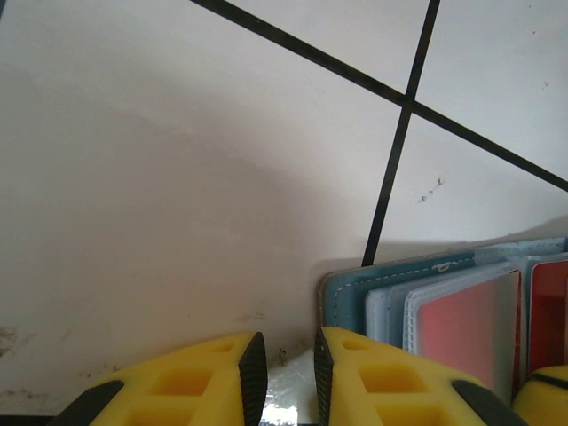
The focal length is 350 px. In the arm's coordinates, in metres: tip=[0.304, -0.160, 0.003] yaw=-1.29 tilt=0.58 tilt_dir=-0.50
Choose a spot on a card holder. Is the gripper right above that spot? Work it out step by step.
Card holder: at (355, 287)
Where the gripper would land: (285, 341)
Gap right in the image: about 0.017 m
Gap up in the image: about 0.015 m
Image right, in the arm's axes = (cos(yaw), sin(yaw)) = (cos(-1.29), sin(-1.29)) = (0.277, -0.961)
Image up, in the arm's axes = (-sin(yaw), cos(yaw)) = (0.961, 0.277)
Move = gap right * image right + gap up * image up = 0.017 * (0.277, -0.961) + 0.015 * (0.961, 0.277) = (0.019, -0.012) m
Goal = tip + move = (0.304, -0.160) + (0.019, -0.012) = (0.323, -0.172) m
Distance to move = sqrt(0.019^2 + (-0.012)^2) = 0.022 m
Lined up (within 0.02 m)? 0.022 >= 0.02, so no
